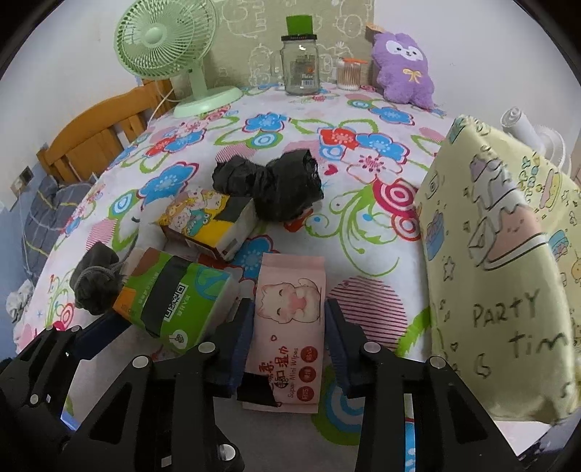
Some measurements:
> How do the surface at (198, 240) and the surface at (468, 329) compare, which is closer to the camera?
The surface at (468, 329)
> If I'm looking through this camera, how far away is the surface at (222, 98)? A rough figure will do.
Around 39cm
> Work out how far the surface at (143, 180) is from the camera's viewpoint. A rough figure will do.
Around 25cm
